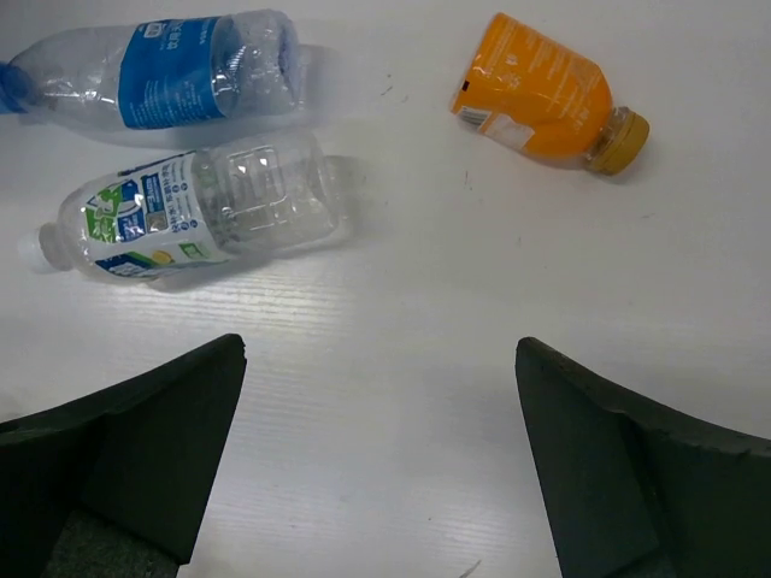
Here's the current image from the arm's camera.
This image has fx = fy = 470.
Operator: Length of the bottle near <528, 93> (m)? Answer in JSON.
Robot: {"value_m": 0.115}
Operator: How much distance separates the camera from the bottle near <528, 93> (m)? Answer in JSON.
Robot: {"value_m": 0.268}
